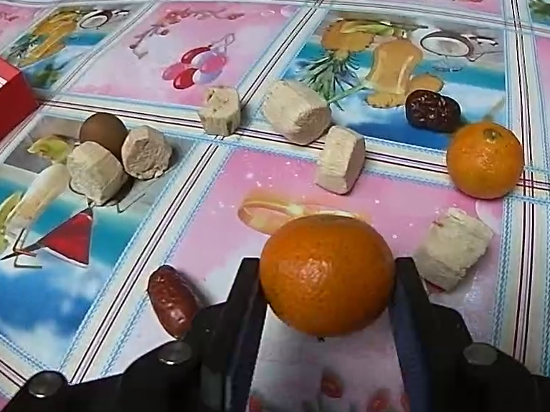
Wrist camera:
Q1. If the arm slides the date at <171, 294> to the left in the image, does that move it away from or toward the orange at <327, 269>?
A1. away from

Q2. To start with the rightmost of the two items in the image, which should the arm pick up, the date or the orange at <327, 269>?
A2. the orange

